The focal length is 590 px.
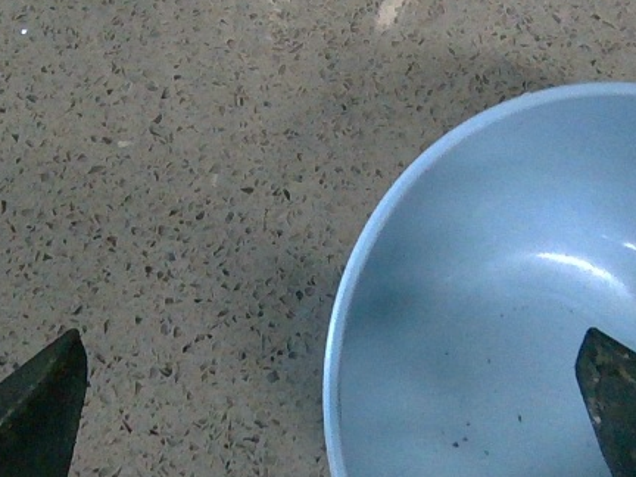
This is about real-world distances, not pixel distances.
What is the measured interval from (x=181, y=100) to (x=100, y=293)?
0.06m

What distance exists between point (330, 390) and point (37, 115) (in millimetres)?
126

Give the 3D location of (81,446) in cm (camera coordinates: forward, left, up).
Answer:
(14.9, 6.2, -5.4)

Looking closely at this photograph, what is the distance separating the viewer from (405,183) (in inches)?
4.42

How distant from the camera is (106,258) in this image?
16.2cm

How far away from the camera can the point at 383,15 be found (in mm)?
195

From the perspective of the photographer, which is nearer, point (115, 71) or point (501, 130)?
point (501, 130)

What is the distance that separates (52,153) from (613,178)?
156mm

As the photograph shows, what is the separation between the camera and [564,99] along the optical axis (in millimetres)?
123

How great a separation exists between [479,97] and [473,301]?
0.07 m

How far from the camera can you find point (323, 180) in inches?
6.97

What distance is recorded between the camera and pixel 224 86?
0.18 meters

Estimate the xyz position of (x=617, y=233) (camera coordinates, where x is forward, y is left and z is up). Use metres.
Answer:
(0.174, -0.085, 0.002)

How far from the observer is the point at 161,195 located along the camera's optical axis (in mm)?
169

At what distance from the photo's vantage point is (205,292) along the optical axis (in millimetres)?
164

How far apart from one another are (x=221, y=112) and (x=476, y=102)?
0.08 meters

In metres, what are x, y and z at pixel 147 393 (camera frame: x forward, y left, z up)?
(0.155, 0.046, -0.042)

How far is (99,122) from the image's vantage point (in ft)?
0.57

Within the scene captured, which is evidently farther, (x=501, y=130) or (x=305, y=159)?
(x=305, y=159)

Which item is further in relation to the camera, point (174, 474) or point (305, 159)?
point (305, 159)

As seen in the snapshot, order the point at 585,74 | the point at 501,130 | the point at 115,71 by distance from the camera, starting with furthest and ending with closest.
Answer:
the point at 585,74 → the point at 115,71 → the point at 501,130

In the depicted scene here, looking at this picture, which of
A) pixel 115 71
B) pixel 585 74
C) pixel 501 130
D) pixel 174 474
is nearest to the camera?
pixel 501 130

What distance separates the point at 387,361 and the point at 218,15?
0.12 metres
